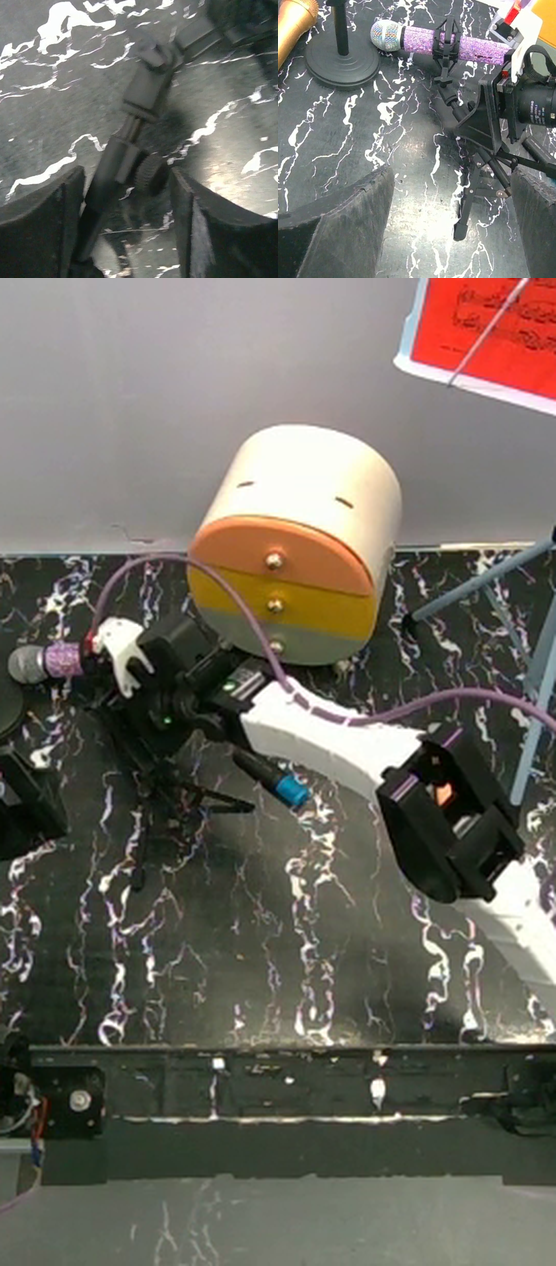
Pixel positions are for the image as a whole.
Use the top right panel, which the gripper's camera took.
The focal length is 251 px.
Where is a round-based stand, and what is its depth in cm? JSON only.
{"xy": [342, 58], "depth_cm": 38.2}
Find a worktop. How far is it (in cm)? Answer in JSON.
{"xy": [330, 145], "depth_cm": 34.3}
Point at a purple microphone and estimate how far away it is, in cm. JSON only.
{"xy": [419, 40], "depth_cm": 39.6}
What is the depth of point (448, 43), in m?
0.381
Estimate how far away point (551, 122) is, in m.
0.280
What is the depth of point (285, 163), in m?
0.317
